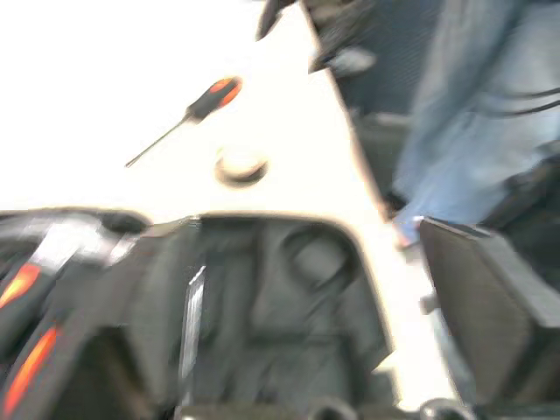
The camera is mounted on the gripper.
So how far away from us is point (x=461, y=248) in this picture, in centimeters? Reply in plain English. Point (x=461, y=248) sits 8.2 centimeters from the camera.
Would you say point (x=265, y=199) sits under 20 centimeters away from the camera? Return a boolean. false
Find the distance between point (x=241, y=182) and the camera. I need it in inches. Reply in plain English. Measured from the camera, point (x=241, y=182) is 12.5 inches away.
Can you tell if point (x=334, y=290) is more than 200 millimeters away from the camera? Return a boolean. true
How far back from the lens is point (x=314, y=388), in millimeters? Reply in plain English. Point (x=314, y=388) appears at a camera distance of 210 millimeters.
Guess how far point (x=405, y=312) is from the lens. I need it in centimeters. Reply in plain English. In this image, the depth of point (x=405, y=312) is roughly 25.8 centimeters.
